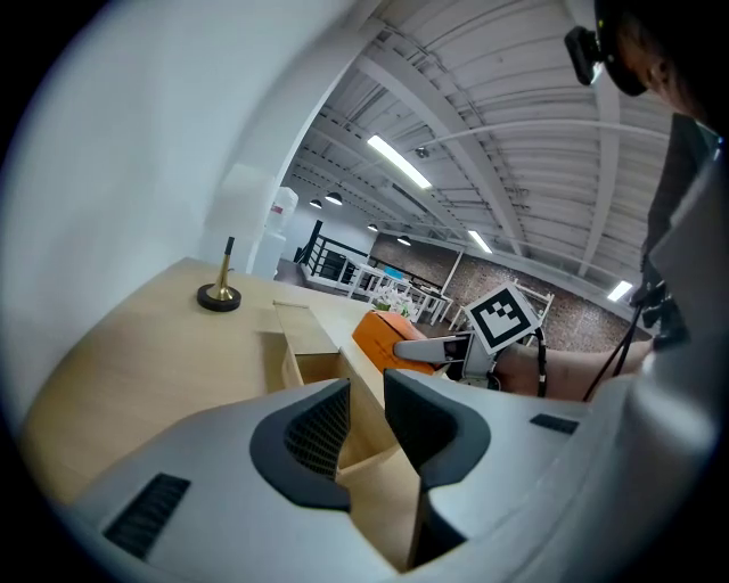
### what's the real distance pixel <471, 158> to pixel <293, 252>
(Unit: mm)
4769 millimeters

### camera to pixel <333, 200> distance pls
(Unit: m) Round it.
Close to 4.03 meters.

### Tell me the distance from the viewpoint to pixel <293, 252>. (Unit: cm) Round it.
About 485 centimeters.

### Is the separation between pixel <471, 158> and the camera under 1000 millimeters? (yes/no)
No

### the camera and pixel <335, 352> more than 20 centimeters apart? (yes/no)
Yes

